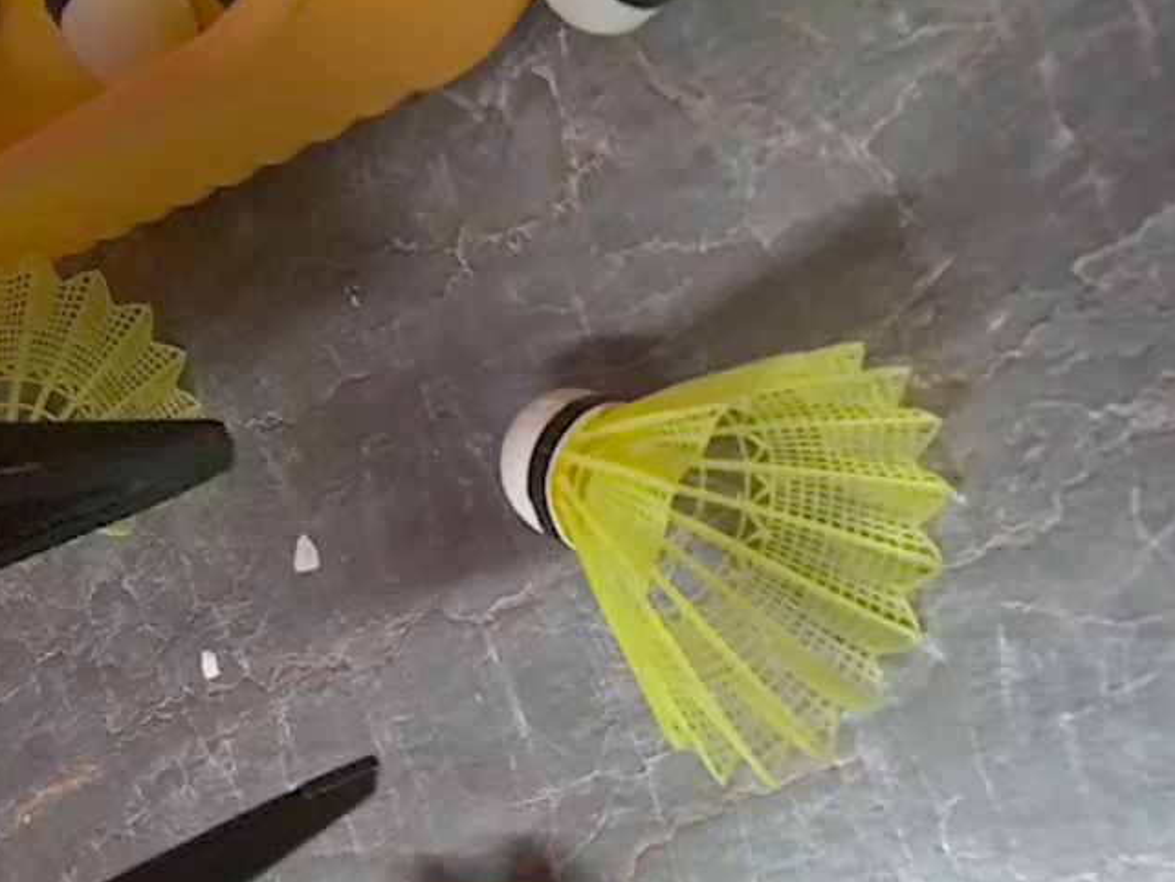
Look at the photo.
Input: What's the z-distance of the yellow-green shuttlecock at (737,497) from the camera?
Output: The camera is separated from the yellow-green shuttlecock at (737,497) by 22.4 centimeters.
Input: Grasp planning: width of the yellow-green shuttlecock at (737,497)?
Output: The true width of the yellow-green shuttlecock at (737,497) is 6.7 centimeters.
